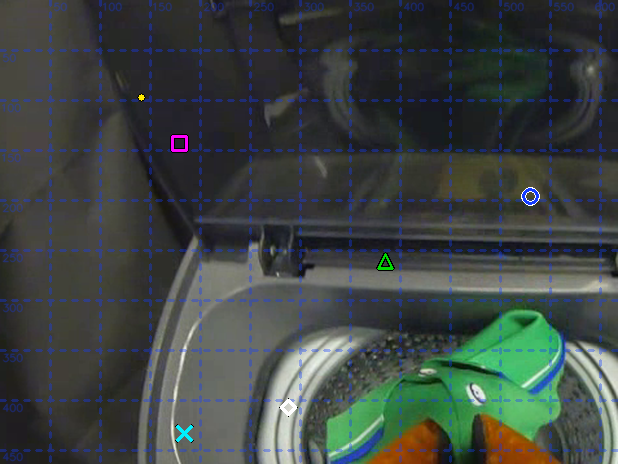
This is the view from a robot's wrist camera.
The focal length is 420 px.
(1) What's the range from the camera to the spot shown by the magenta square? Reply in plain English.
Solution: Looking through the camera, the spot shown by the magenta square is about 22.9 centimeters away.
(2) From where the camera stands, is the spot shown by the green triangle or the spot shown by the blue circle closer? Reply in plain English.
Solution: For the spot shown by the green triangle versus the spot shown by the blue circle, closer to the camera is the spot shown by the blue circle.
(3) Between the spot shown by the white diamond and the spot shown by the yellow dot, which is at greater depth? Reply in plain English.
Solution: Of the spot shown by the white diamond and the spot shown by the yellow dot, the camera is farther from the spot shown by the white diamond.
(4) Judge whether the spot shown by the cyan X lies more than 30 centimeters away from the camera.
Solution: No
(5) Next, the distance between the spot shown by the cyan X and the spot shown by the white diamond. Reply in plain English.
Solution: The segment joining the spot shown by the cyan X and the spot shown by the white diamond has a length of 8.5 centimeters.
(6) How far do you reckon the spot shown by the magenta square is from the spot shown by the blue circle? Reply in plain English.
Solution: The direct distance between the spot shown by the magenta square and the spot shown by the blue circle works out to 19.3 centimeters.
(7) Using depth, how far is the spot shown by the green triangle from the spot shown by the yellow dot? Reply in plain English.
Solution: The direct distance between the spot shown by the green triangle and the spot shown by the yellow dot works out to 18.5 centimeters.
